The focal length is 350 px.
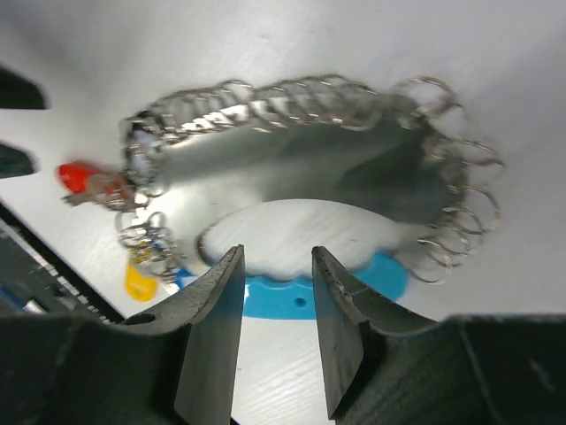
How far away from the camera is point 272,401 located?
0.24m

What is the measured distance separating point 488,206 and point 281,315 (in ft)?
0.41

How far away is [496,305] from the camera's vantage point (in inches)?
6.79

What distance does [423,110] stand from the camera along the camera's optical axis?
0.15m

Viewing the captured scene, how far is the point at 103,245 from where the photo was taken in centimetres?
23.1

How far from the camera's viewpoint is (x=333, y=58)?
151 mm

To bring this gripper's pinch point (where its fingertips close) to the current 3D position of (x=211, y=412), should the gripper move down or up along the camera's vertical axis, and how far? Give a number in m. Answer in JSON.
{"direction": "down", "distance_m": 0.030}

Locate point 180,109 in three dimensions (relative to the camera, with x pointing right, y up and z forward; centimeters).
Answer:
(-5.3, 5.4, 17.9)

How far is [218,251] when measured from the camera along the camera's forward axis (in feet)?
0.68

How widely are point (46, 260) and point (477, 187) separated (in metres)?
0.28

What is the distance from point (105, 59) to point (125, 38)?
17 millimetres

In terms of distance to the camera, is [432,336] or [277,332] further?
[277,332]

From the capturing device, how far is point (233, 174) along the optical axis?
185 mm

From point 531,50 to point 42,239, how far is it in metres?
0.30

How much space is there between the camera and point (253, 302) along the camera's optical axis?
20.5 cm

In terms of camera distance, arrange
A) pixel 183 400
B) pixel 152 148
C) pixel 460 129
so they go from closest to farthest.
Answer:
pixel 183 400 < pixel 460 129 < pixel 152 148

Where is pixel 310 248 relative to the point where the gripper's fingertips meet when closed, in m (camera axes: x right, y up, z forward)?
(0.017, -0.002, 0.039)

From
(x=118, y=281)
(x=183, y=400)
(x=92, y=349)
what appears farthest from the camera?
(x=118, y=281)

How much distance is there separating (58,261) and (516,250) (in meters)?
0.29

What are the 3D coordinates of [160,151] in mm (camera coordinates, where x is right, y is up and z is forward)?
(-68, 34, 192)

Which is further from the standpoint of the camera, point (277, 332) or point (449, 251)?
point (277, 332)

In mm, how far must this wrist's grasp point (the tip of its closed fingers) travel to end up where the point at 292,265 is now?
49

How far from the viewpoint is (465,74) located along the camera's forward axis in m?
0.14

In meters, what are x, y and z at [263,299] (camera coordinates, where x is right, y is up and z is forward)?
(-0.011, -0.050, 0.203)

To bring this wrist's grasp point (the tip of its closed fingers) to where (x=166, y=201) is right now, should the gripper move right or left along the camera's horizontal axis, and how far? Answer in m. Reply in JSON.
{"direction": "left", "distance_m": 0.067}

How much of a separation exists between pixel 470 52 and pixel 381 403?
138 millimetres

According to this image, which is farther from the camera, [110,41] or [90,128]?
[90,128]
